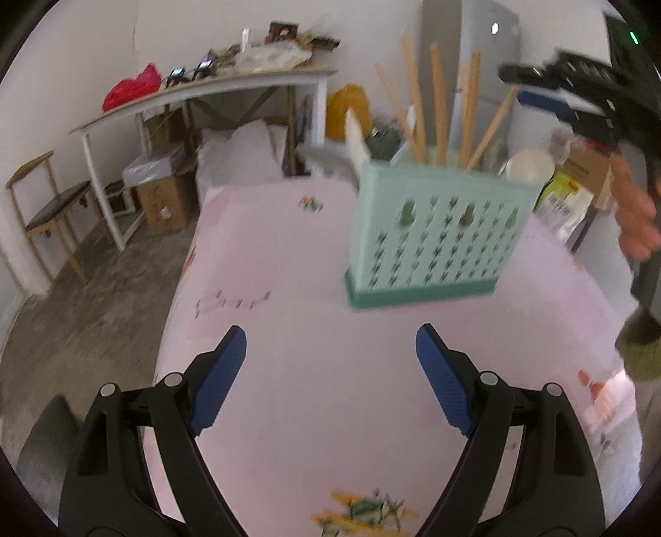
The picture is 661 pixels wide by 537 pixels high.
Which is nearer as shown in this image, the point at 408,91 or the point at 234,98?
the point at 234,98

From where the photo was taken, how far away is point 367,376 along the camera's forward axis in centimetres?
18.0

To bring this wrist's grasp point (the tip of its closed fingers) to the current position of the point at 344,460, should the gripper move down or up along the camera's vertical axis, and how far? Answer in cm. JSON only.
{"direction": "down", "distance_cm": 9.5}

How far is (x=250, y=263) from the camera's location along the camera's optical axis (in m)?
0.276

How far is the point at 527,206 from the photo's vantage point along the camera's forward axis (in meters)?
0.185

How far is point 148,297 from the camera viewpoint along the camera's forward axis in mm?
793

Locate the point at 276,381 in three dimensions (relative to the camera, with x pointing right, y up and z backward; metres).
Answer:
(-0.042, -0.089, -0.174)

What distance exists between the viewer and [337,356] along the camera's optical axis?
0.193 meters

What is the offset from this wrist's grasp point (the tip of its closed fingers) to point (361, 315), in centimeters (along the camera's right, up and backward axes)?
(2.7, -1.3, -9.5)

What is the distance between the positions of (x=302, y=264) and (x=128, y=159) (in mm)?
2087

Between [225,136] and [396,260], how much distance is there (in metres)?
1.355

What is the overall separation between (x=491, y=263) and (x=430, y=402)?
0.156 metres

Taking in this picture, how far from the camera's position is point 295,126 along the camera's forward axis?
4.603 ft

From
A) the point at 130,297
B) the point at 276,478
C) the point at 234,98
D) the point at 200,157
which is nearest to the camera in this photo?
the point at 276,478

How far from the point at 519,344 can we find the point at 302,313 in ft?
0.721

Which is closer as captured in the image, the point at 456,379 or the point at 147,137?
the point at 456,379

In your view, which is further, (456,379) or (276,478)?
(276,478)

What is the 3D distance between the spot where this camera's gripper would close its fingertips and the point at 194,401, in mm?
82

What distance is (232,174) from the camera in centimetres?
123.6

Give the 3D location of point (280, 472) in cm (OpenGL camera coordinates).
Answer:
(-3.3, -13.6, -12.0)

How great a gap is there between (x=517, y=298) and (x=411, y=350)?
6.37 inches

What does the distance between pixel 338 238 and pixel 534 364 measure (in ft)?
0.888

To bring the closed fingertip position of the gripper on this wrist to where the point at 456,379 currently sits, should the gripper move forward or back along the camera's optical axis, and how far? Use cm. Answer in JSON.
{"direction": "back", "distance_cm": 5.9}

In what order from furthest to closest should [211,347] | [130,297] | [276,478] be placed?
[130,297]
[211,347]
[276,478]

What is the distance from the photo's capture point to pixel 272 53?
653mm

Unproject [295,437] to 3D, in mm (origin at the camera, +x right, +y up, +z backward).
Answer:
(-24, -118, -141)

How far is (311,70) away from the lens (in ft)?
2.082
